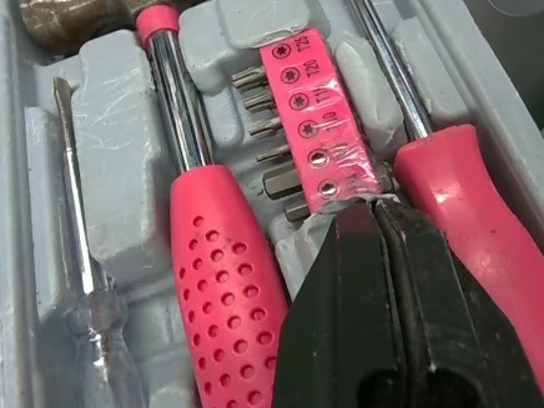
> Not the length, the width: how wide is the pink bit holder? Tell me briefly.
15 mm wide.
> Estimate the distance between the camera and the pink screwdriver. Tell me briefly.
Looks like 92 mm.
